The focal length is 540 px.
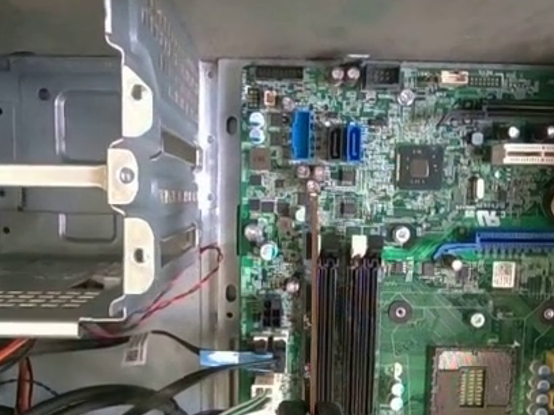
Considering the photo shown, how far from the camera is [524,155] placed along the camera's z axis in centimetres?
25.1

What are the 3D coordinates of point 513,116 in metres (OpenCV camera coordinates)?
(0.111, -0.042, 0.256)

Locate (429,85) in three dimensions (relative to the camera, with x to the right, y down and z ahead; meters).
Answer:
(0.073, -0.058, 0.263)

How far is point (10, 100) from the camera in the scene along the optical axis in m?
0.274

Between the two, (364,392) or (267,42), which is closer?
(267,42)

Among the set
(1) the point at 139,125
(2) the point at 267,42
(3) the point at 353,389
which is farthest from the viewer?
(3) the point at 353,389

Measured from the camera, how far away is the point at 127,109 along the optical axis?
11.9cm

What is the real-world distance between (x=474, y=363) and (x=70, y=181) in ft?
0.726

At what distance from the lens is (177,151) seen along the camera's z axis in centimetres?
19.5

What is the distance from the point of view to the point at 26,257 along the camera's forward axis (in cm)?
26.9

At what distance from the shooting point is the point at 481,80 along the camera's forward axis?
0.263 m

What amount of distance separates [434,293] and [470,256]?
0.025 meters

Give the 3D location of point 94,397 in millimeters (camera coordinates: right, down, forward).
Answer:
(-81, 85, 232)

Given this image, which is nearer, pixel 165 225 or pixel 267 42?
pixel 165 225

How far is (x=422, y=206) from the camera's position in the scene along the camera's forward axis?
0.869ft

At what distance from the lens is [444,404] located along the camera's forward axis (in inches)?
10.43

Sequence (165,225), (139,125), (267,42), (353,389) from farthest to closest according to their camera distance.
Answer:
(353,389) > (267,42) > (165,225) > (139,125)

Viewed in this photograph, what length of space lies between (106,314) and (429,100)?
0.189 meters

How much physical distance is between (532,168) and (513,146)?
0.085 feet

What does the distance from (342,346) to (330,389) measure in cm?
2.3

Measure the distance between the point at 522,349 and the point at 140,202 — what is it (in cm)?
22.5

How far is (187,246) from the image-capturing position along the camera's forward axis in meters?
0.227

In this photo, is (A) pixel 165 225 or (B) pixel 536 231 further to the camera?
(B) pixel 536 231
